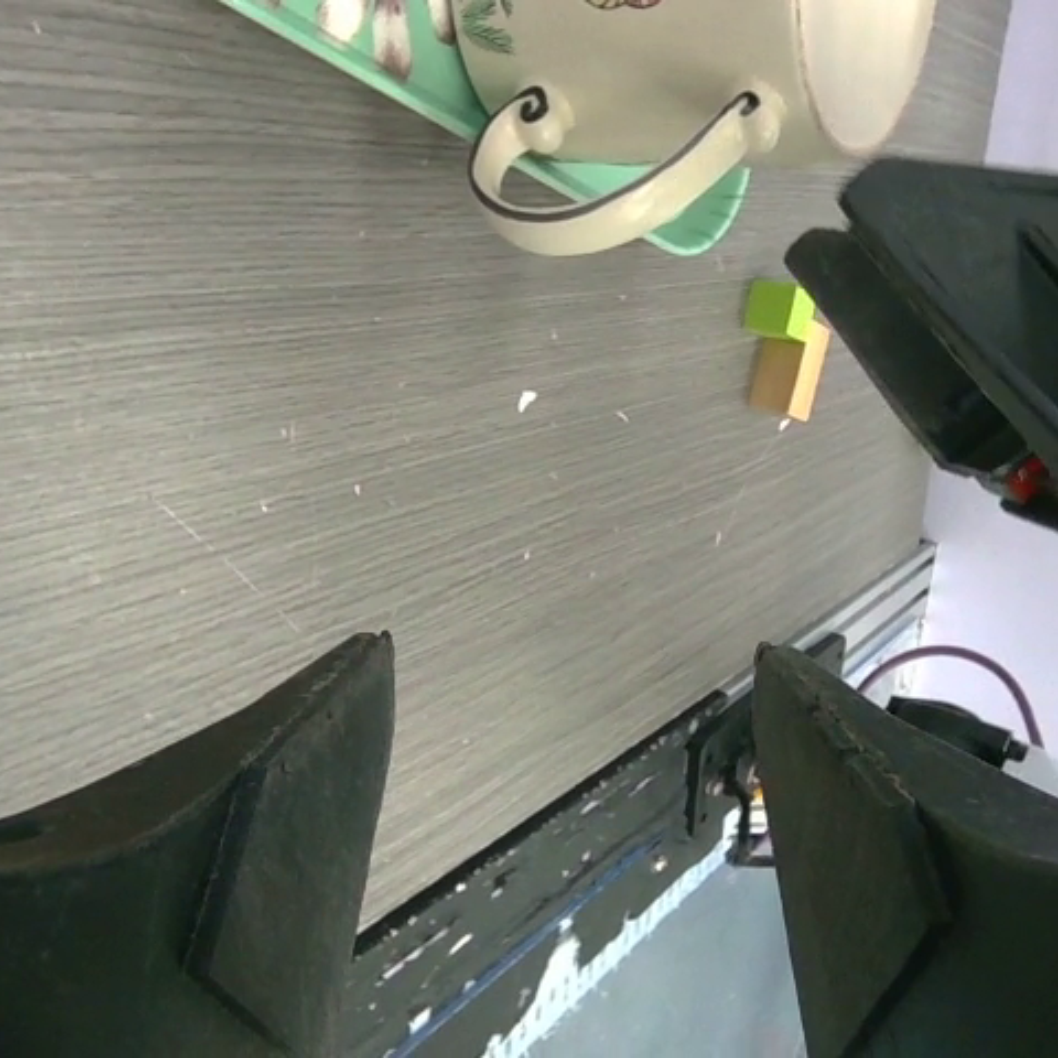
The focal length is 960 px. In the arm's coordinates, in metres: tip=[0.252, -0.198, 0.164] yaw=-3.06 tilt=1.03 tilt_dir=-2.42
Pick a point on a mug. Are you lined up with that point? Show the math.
Mug: pixel (679, 87)
Spot straight below the gripper: (88, 489)
Gap right in the image: about 0.127 m
Gap up in the image: about 0.095 m
Image right, in the arm's axes = (cos(yaw), sin(yaw)) = (cos(-3.06), sin(-3.06)) = (-0.997, -0.082)
Image up, in the arm's axes = (-sin(yaw), cos(yaw)) = (0.082, -0.997)
Move = gap right * image right + gap up * image up = 0.127 * (-0.997, -0.082) + 0.095 * (0.082, -0.997) = (-0.119, -0.105) m
Target = tip + move = (0.252, -0.198) + (-0.119, -0.105) = (0.133, -0.303) m
Distance to move = sqrt((-0.119)^2 + (-0.105)^2) = 0.159 m
Lined up (within 0.02 m)? 0.159 >= 0.02, so no
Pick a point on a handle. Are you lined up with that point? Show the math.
Handle: pixel (569, 230)
Spot straight below the gripper: (88, 489)
Gap right in the image: about 0.095 m
Gap up in the image: about 0.059 m
Image right, in the arm's axes = (cos(yaw), sin(yaw)) = (cos(-3.06), sin(-3.06)) = (-0.997, -0.082)
Image up, in the arm's axes = (-sin(yaw), cos(yaw)) = (0.082, -0.997)
Move = gap right * image right + gap up * image up = 0.095 * (-0.997, -0.082) + 0.059 * (0.082, -0.997) = (-0.090, -0.067) m
Target = tip + move = (0.252, -0.198) + (-0.090, -0.067) = (0.162, -0.265) m
Distance to move = sqrt((-0.090)^2 + (-0.067)^2) = 0.112 m
Lined up (within 0.02 m)? 0.112 >= 0.02, so no
